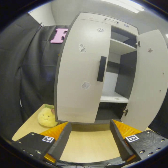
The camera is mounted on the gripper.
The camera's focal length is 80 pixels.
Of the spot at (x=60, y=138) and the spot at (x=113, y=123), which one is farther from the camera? The spot at (x=113, y=123).
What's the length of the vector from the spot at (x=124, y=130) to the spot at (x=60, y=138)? 9.3 cm.
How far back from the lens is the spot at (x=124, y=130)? 7.8 cm.
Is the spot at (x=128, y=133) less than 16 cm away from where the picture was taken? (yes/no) Yes.
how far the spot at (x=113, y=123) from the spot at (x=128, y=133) 4.1 cm.
